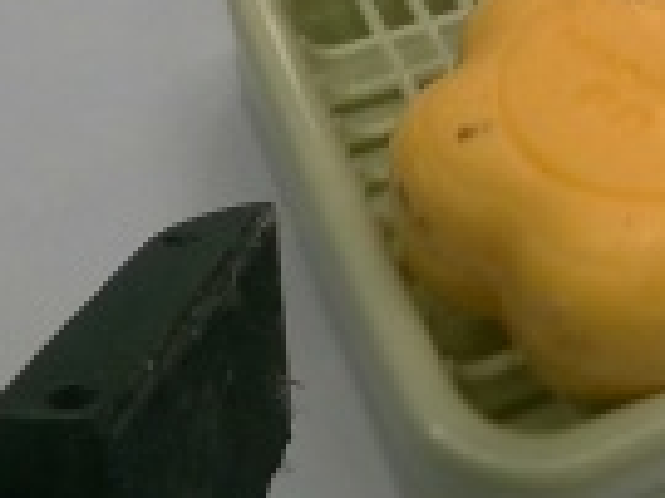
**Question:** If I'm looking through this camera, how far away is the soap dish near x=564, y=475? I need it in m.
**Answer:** 0.135

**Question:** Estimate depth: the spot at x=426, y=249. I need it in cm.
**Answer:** 15.6

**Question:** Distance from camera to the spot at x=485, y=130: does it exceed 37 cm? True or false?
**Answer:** False

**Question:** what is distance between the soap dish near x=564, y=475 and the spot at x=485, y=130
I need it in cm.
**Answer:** 4.8

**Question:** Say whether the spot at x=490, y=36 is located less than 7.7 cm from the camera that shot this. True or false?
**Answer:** False

